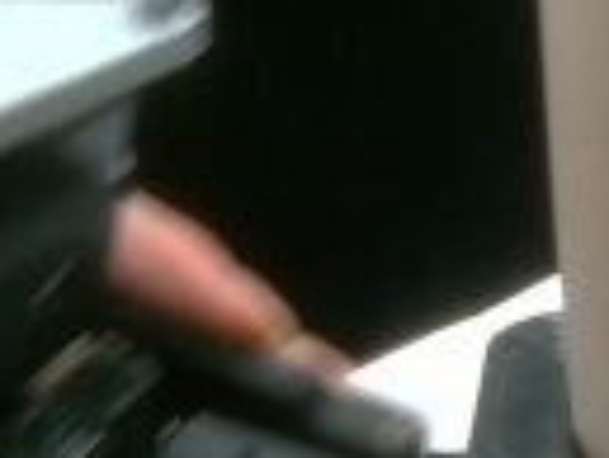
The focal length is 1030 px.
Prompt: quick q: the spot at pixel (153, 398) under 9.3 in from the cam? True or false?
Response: true

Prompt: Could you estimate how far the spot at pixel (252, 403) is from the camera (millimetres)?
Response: It's 169 mm away.

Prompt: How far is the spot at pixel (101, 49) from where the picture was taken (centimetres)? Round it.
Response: I'd say 14 cm.

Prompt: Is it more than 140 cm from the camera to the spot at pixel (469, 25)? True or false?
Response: false

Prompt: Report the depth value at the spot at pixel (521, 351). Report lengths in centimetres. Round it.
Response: Roughly 10 cm from the viewpoint.

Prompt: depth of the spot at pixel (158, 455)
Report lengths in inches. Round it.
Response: It's about 6 in away.

